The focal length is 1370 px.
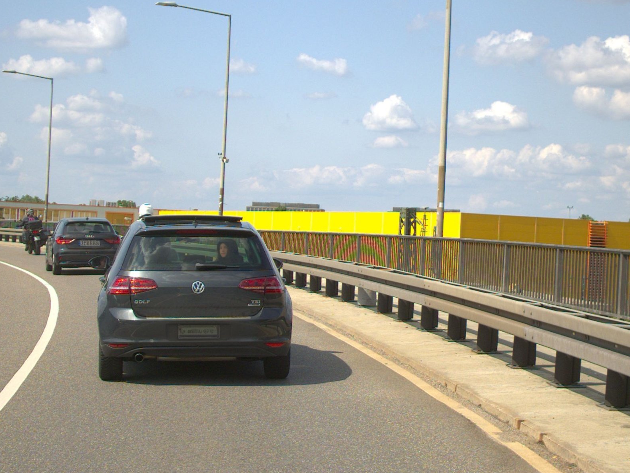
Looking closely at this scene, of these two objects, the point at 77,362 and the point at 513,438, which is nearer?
the point at 513,438

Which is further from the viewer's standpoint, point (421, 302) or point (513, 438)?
point (421, 302)

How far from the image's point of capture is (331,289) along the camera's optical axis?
24244 millimetres

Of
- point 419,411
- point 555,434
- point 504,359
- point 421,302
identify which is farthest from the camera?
point 421,302

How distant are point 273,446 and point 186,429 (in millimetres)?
962

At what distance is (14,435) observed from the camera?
923 centimetres

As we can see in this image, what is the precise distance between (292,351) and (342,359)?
2767 mm

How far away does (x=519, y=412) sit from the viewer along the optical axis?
1001 centimetres

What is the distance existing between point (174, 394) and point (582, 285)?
9708mm

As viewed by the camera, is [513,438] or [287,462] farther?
[513,438]

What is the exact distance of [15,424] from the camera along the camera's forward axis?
965cm

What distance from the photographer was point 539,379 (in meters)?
11.9

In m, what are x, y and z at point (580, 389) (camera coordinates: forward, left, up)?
(11.20, -2.16, -1.24)

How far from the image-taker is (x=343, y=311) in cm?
1921

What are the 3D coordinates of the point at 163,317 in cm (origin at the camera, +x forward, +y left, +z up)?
(1119, 124, -66)

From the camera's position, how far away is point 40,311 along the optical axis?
65.9 feet

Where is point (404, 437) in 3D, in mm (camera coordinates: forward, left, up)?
(9354, -613, -1358)

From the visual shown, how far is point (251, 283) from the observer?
37.0 feet

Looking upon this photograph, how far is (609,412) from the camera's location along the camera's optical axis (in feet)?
32.6

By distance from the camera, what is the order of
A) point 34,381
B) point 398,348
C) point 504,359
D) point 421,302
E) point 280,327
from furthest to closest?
point 421,302
point 398,348
point 504,359
point 34,381
point 280,327

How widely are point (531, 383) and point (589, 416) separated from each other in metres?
1.76

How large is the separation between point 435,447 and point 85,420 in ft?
8.73

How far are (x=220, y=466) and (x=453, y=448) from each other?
1661 mm
